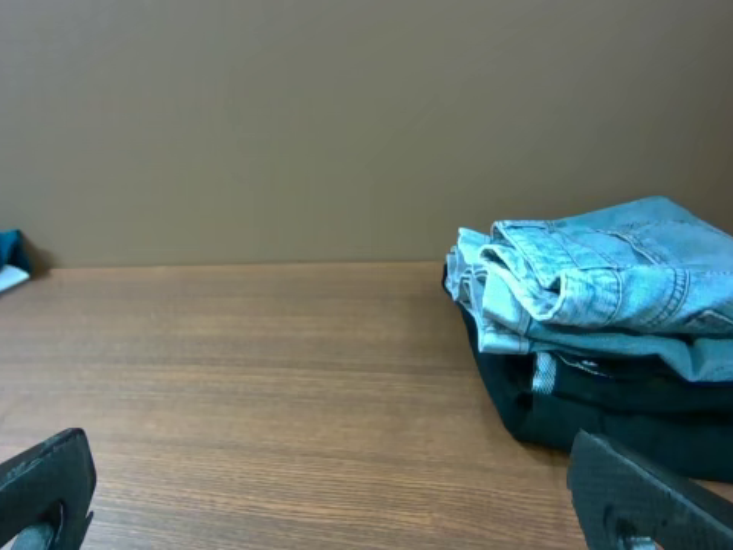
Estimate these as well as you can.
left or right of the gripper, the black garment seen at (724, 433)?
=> To line up with the black garment seen at (724, 433), the gripper must shift right.
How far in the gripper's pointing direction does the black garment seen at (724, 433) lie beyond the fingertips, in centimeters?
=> Along the tool axis, the black garment seen at (724, 433) sits beyond the tool tip by 17.1 cm.
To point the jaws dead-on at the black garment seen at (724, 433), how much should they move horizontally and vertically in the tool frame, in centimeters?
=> Aligning the claw with the black garment seen at (724, 433) in the tool frame takes 24.2 cm right and 15.0 cm down.
